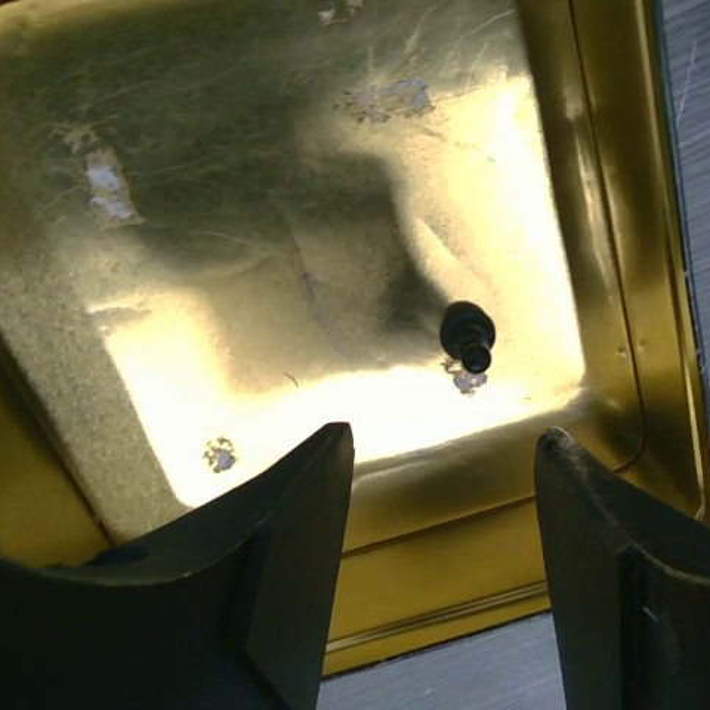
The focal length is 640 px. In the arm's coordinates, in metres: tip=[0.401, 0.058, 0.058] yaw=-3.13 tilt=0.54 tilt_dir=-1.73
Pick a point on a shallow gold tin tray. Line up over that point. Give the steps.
Shallow gold tin tray: at (179, 195)
Spot straight below the gripper: (427, 378)
Offset right in the image ≈ -0.061 m
Offset up in the image ≈ 0.054 m
Image right, in the arm's axes = (cos(yaw), sin(yaw)) = (cos(-3.13), sin(-3.13)) = (-1.000, -0.012)
Image up, in the arm's axes = (-sin(yaw), cos(yaw)) = (0.012, -1.000)
Move = offset right · image right + offset up · image up = -0.061 · (-1.000, -0.012) + 0.054 · (0.012, -1.000) = (0.062, -0.053) m
Goal = tip + move = (0.401, 0.058) + (0.062, -0.053) = (0.463, 0.005) m
Length of the move = √(0.062² + (-0.053)²) = 0.082 m
Lined up already (within 0.02 m)? 0.082 ≥ 0.02, so no
